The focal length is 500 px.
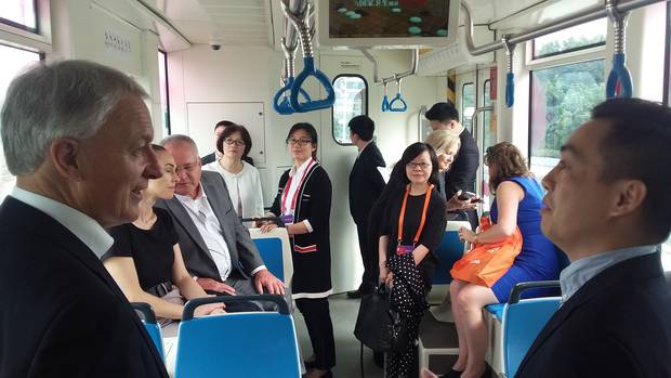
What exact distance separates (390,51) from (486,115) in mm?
1183

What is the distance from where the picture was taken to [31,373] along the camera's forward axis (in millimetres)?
710

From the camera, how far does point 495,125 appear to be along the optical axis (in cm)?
429

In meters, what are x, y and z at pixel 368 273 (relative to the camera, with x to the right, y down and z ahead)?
(0.25, 0.63, 3.78)

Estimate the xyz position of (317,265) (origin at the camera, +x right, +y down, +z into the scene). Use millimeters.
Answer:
(-126, 542, 3545)

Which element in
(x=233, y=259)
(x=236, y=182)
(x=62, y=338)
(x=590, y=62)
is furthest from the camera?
(x=236, y=182)

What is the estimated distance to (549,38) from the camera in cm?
370

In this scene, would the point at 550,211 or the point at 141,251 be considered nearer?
the point at 550,211

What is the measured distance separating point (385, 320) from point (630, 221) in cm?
221

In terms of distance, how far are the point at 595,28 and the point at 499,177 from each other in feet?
3.91

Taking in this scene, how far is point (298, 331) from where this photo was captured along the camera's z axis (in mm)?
4359

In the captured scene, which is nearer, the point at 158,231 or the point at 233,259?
the point at 158,231

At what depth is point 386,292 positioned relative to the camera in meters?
3.11

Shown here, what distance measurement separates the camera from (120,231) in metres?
1.90

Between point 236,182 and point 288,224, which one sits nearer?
point 288,224

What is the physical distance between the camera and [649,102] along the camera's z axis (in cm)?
102

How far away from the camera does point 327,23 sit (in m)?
1.72

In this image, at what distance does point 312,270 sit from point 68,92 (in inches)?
112

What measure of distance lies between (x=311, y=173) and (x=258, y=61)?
1.97 metres

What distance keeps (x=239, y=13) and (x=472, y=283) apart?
245 cm

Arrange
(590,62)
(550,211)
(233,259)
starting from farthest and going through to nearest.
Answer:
(590,62) > (233,259) > (550,211)

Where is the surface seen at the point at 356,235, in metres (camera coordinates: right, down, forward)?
(0.21, 0.47, 5.04)

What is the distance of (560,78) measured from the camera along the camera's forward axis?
3.71 m
